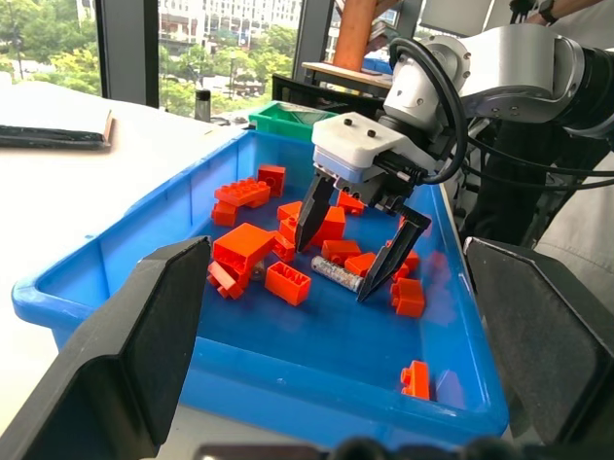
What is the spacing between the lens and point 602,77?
274 millimetres

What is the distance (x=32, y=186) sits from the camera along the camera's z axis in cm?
40.8

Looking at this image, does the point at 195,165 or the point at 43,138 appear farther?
the point at 43,138

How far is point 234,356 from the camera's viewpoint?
16.6 cm

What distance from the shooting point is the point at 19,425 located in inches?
2.04

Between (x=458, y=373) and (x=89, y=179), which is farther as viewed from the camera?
(x=89, y=179)

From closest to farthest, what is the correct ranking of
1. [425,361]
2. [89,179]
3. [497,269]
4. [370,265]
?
[497,269] < [425,361] < [370,265] < [89,179]

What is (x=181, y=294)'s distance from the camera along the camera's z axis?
8.1 centimetres

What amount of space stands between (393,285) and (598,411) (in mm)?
256

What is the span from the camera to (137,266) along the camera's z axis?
0.08 metres

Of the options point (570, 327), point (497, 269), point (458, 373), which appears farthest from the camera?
point (458, 373)

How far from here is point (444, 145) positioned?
0.28 m

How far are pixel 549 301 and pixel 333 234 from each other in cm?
29.3

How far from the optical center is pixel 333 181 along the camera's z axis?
0.31 m

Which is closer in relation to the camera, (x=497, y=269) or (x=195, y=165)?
(x=497, y=269)

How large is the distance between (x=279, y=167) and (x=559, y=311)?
40.5 centimetres

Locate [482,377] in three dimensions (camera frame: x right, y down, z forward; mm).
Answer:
(81, 69, 177)

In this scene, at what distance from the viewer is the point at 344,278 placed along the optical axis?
31.3 centimetres

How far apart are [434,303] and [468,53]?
18.0 centimetres

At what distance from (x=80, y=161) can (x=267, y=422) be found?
440mm

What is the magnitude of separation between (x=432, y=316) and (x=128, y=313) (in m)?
0.24

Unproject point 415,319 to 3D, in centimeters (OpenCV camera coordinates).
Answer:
(8.3, 6.8, 29.3)

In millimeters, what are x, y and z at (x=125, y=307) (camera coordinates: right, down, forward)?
(-31, 14, 66)
